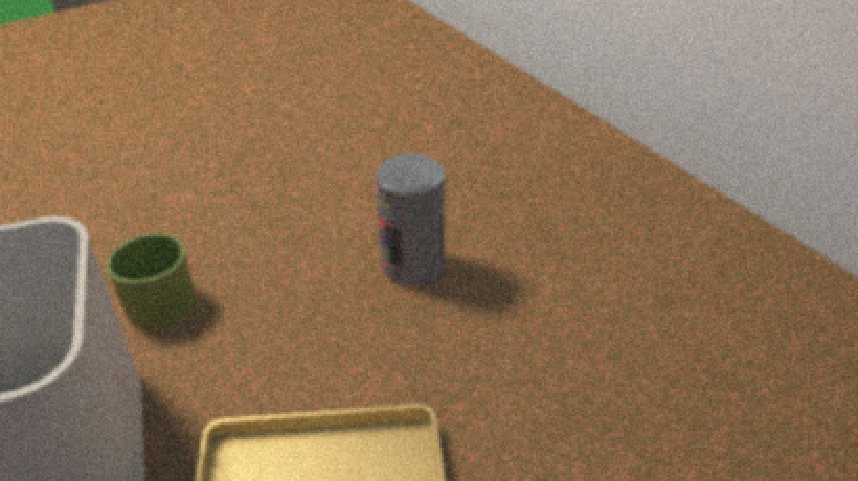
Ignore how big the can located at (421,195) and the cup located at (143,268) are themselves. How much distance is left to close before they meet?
190 mm.
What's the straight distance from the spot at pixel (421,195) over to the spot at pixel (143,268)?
300 mm.
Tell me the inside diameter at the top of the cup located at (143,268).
68 mm.
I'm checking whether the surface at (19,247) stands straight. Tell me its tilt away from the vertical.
0°.
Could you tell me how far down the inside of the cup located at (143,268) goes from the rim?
55 mm.
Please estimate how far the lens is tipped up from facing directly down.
51°.
